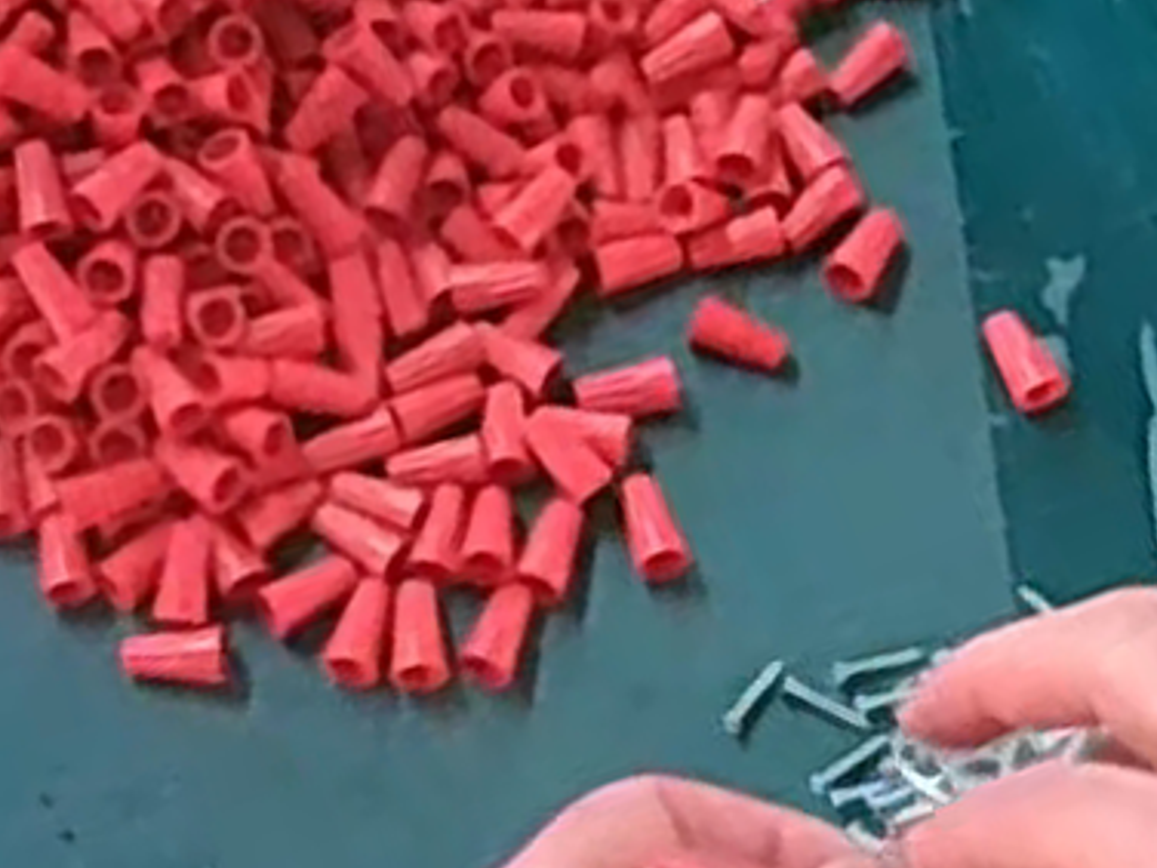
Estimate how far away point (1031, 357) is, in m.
0.506
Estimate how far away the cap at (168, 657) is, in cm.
47.9
